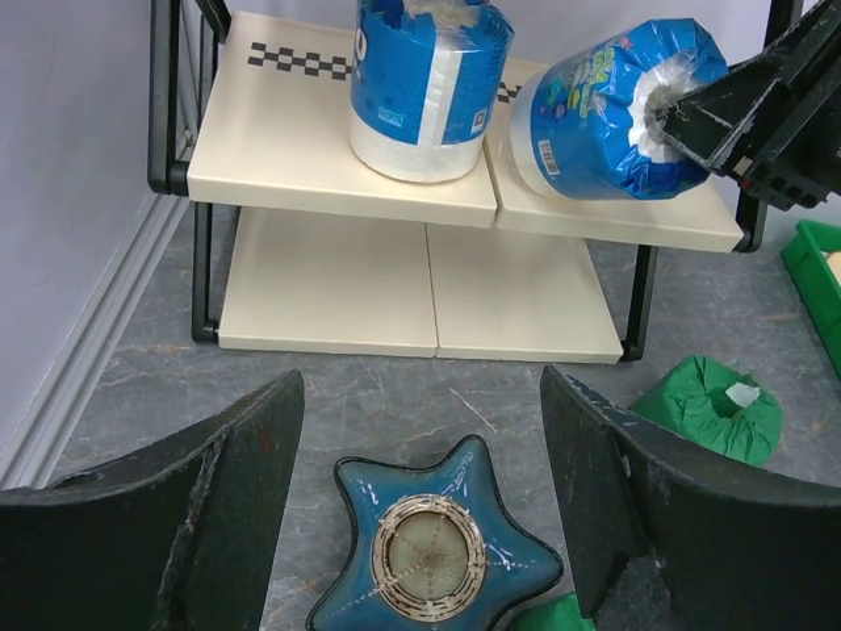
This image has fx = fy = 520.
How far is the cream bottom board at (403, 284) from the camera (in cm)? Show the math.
Actual size ≈ 45.4 cm
Edge pixels: (229, 277), (601, 294)
Size in pixels = sqrt((601 - 229)^2 + (294 - 277)^2) = 372 px
Depth = focal length * actual size / size in pixels = 520 * 45.4 / 372 = 63.5 cm
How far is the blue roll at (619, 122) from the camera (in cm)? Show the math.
Actual size ≈ 9.6 cm
Edge pixels: (619, 36), (619, 197)
Size in pixels = 197 - 36 = 161 px
Depth = focal length * actual size / size in pixels = 520 * 9.6 / 161 = 31.0 cm
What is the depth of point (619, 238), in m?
0.438
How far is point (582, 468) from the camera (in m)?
0.110
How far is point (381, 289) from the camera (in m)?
0.596
